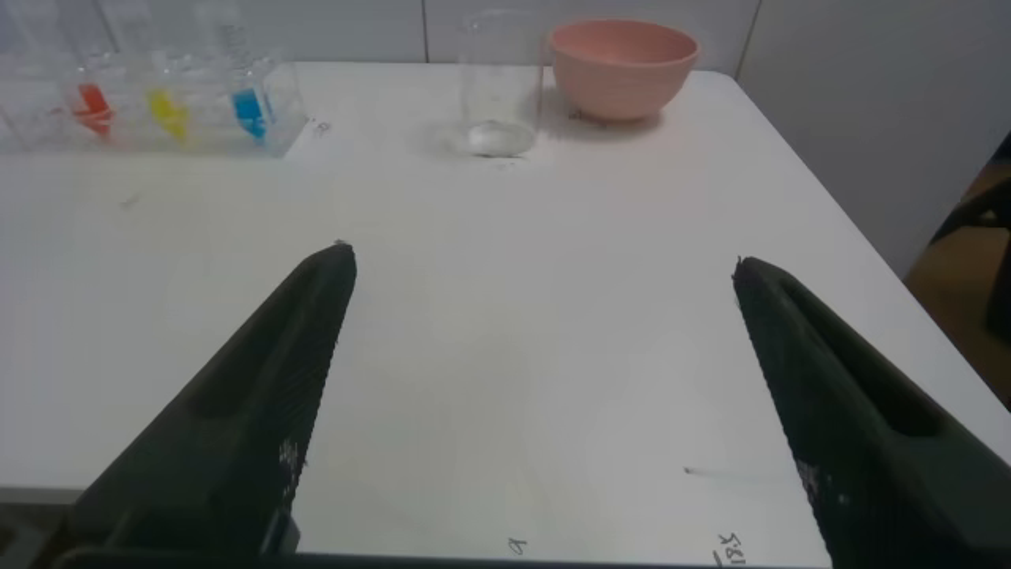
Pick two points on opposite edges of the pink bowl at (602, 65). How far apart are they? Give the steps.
True size ≈ 12.4 cm
Edges: (555, 69), (689, 69)
Apparent size = 689 - 555 = 134 px
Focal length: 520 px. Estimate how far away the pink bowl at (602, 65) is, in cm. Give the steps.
Distance from the camera = focal length * true size / apparent size = 520 * 12.4 / 134 = 48.1 cm
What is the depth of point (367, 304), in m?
0.33
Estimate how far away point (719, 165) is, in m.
0.47
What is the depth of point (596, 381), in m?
0.29
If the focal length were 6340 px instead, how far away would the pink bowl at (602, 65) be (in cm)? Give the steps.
Distance from the camera = focal length * true size / apparent size = 6340 * 12.4 / 134 = 586.7 cm
